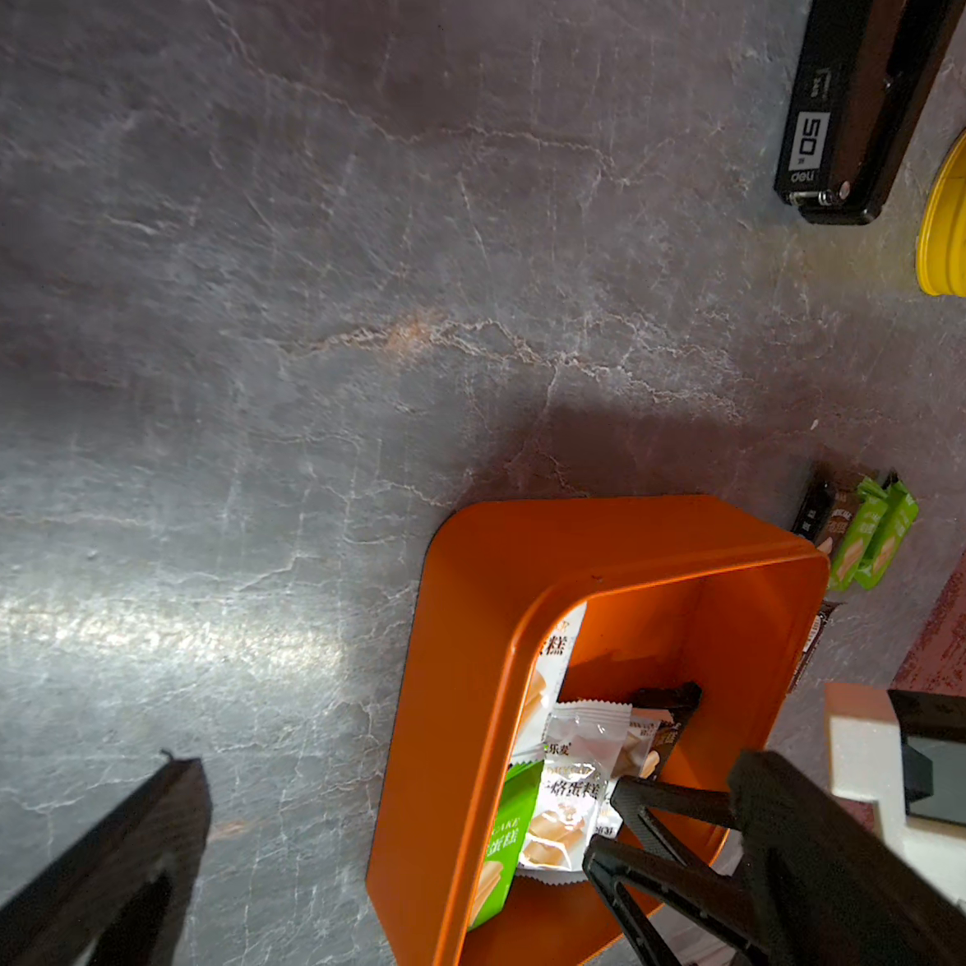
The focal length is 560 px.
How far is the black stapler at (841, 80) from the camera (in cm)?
21.9
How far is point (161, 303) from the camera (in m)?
0.131
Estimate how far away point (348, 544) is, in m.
0.180
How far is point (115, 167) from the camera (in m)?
0.118
